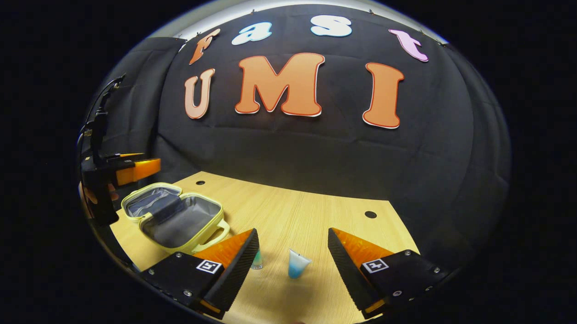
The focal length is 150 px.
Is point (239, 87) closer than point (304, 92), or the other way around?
point (304, 92)

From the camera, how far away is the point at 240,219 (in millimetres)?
451

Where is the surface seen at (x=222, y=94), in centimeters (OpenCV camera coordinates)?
(-30.5, -35.4, 56.1)

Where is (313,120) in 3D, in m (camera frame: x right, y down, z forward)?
(0.089, -0.172, 0.514)

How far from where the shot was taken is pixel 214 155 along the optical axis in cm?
70.6

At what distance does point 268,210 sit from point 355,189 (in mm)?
383

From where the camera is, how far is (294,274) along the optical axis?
0.765ft

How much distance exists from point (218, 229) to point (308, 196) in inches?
15.88

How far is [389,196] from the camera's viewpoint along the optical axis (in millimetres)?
552

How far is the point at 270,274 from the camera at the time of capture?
9.81 inches

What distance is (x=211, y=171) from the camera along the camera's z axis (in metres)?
0.768

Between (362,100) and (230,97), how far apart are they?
1.755 feet

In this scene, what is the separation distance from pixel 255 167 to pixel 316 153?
0.945 ft

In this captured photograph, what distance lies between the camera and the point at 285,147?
0.589 meters

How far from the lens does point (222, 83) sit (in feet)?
1.783

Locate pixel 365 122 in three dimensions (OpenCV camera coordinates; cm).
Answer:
(27.5, -16.4, 46.3)

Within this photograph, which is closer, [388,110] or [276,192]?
[388,110]

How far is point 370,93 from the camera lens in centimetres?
41.5

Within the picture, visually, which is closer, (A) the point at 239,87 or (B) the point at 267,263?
(B) the point at 267,263

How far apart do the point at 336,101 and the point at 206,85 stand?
0.611 m

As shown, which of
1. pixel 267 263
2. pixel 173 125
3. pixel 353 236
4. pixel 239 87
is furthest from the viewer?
pixel 173 125

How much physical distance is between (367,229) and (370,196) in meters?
0.222

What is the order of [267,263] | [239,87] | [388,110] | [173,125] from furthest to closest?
[173,125] → [239,87] → [388,110] → [267,263]
